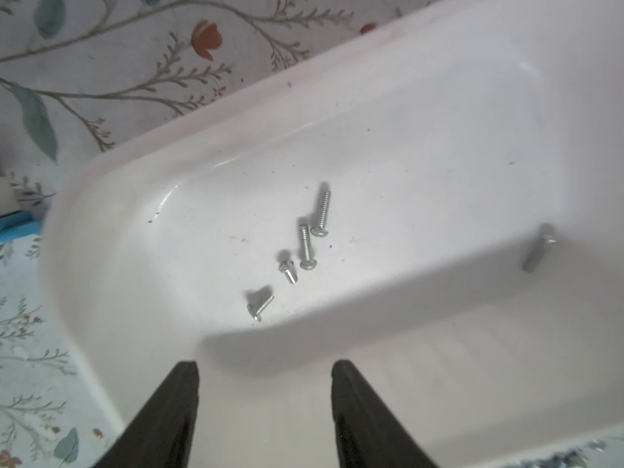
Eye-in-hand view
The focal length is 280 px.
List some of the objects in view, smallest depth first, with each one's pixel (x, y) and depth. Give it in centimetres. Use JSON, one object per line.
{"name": "silver metal screw", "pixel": [546, 238], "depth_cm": 14.8}
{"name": "silver metal screw", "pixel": [318, 230], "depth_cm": 15.0}
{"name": "silver metal screw", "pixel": [307, 262], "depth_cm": 15.5}
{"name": "silver metal screw", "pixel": [286, 267], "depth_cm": 15.7}

